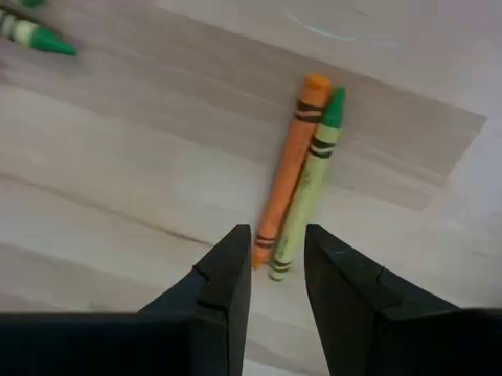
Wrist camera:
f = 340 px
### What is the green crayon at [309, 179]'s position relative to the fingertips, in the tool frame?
0.011 m to the right, 0.011 m up, 0.032 m forward.

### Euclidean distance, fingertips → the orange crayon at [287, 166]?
0.037 m.

